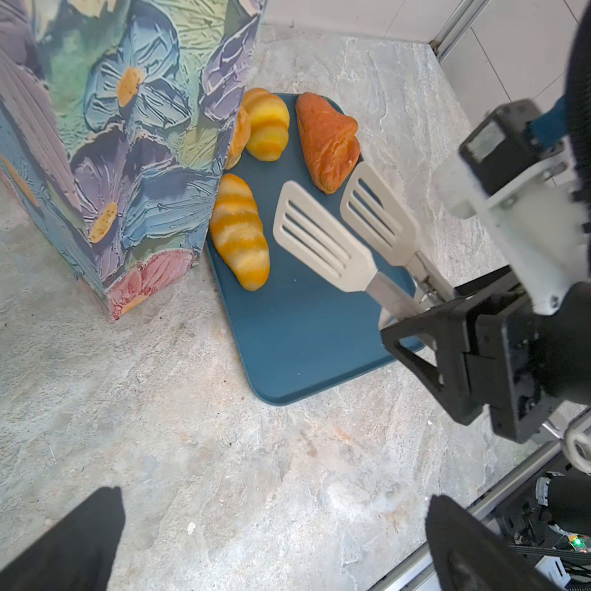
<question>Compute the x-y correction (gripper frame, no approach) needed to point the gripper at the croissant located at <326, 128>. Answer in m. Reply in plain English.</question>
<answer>The in-plane displacement from the gripper axis to the croissant located at <326, 128> amounts to 0.072 m to the right and 0.096 m up.</answer>
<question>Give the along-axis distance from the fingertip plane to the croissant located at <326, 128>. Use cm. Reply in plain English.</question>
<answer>Ignoring sideways offset, the croissant located at <326, 128> is ahead of the fingertips along the tool axis by 42.9 cm.</answer>
